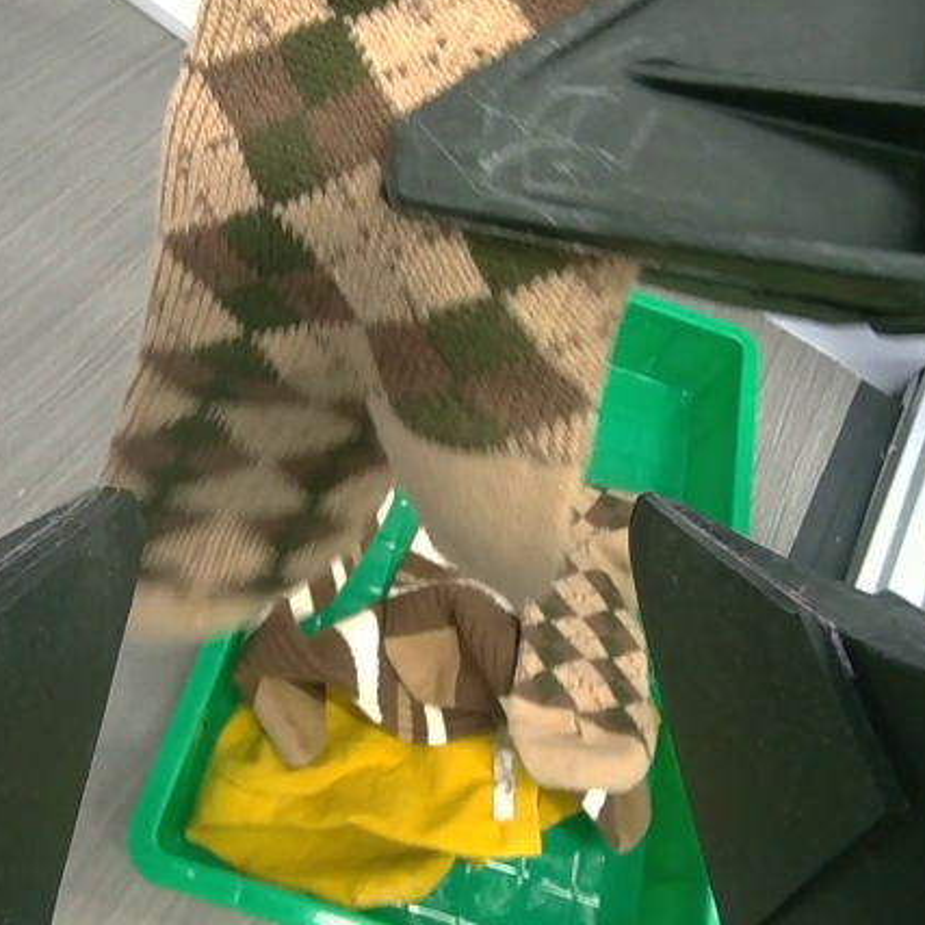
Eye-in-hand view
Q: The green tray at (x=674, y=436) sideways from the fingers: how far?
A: 17.8 centimeters right.
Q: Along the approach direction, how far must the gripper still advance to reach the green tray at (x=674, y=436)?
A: ~25.2 centimeters.
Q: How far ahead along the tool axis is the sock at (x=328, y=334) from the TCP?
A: ~1.7 centimeters.
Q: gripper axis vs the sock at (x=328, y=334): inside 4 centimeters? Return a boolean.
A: True
